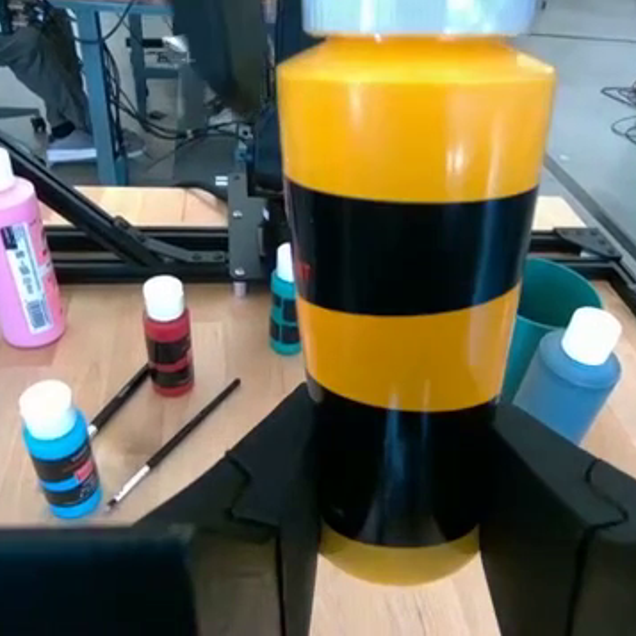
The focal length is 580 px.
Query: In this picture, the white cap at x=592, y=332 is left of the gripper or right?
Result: right
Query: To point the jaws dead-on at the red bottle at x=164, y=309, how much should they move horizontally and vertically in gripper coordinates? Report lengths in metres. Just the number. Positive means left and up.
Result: [0.138, -0.088]
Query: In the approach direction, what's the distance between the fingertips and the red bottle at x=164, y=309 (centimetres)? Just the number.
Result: 28.8
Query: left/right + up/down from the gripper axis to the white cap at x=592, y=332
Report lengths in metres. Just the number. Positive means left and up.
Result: [-0.131, -0.072]
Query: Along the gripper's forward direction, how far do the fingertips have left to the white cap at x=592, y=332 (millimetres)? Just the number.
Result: 209
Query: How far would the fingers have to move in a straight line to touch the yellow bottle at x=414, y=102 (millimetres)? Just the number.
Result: 62
